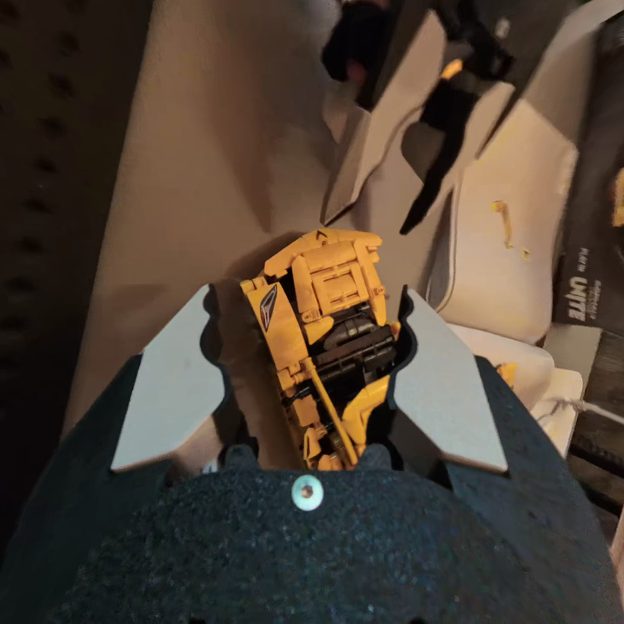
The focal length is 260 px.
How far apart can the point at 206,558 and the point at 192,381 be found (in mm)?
44

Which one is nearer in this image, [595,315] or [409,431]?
[409,431]

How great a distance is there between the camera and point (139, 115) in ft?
0.543

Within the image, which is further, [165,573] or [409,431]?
[409,431]

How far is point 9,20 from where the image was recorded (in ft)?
0.410

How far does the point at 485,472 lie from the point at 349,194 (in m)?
0.144

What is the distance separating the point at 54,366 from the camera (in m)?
0.154

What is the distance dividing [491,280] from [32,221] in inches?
14.86

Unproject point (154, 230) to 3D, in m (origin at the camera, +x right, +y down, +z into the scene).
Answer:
(-0.106, -0.055, 0.176)

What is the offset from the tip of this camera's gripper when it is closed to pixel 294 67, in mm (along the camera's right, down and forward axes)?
(-13, -171, 47)

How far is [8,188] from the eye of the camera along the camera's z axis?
0.432ft

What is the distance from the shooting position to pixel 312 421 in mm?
195

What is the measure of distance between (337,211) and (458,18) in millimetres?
97

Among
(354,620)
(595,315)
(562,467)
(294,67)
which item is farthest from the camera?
(595,315)

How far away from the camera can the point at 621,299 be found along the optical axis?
31.3 cm

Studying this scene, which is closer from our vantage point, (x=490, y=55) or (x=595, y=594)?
(x=595, y=594)

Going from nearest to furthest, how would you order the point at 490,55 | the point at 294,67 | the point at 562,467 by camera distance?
1. the point at 562,467
2. the point at 490,55
3. the point at 294,67

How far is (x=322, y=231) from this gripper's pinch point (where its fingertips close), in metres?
0.064

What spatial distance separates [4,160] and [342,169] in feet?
0.559

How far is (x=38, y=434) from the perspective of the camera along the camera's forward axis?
0.154 m

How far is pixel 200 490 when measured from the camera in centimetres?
5.0

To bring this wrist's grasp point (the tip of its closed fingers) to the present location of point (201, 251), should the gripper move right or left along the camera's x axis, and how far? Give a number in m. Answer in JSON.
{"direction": "left", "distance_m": 0.079}

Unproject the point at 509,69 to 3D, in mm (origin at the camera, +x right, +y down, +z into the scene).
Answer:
(108, -133, 143)

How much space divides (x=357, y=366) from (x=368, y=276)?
0.070 m

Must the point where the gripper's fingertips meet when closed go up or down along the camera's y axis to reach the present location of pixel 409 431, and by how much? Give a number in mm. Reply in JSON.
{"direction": "down", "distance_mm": 45}

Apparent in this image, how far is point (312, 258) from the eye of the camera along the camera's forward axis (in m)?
0.185

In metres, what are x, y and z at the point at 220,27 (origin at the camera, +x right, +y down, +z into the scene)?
(-0.062, -0.192, 0.177)
